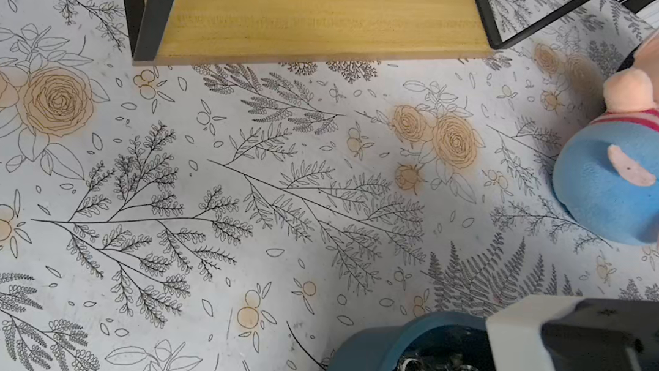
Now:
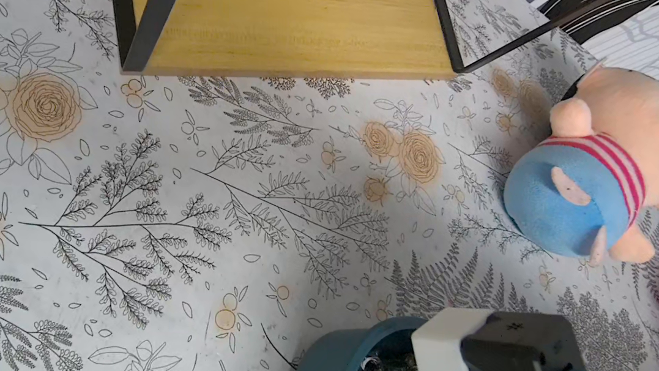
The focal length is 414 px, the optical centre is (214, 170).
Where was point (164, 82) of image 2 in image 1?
[178, 72]
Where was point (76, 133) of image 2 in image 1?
[88, 127]
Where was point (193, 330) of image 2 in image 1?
[214, 329]
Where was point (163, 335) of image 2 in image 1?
[183, 334]
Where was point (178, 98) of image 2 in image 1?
[193, 88]
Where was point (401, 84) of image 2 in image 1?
[433, 64]
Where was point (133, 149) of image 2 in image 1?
[147, 142]
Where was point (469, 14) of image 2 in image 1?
out of view
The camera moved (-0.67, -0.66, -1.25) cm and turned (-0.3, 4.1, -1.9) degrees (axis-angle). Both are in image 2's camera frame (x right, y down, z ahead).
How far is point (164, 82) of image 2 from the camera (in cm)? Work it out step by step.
Match in image 1: (178, 72)
Lens distortion: small
Without the rotation = (178, 72) rotated by (0.3, -4.1, 1.9) degrees = (151, 67)
Shift in y = 67 - 82 = -15 px
Pixels from centre = 67 - 170 = -103 px
Depth = (focal length * move down - pixels from centre * move ahead) / shift = (414 * (-0.66) - (-103) * (-1.25)) / (-15) = (-273.24 - 128.75) / (-15) = -401.99 / (-15) = 26.8 cm
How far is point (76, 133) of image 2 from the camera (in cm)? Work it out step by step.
Match in image 1: (88, 127)
Lens distortion: small
Without the rotation = (88, 127) rotated by (0.3, -4.1, 1.9) degrees = (56, 119)
Shift in x = 56 - 76 = -20 px
Pixels from centre = 56 - 214 = -158 px
Depth = (focal length * move right - pixels from centre * move ahead) / shift = (414 * (-0.67) - (-158) * (-1.25)) / (-20) = (-277.38 - 197.5) / (-20) = -474.88 / (-20) = 23.7 cm
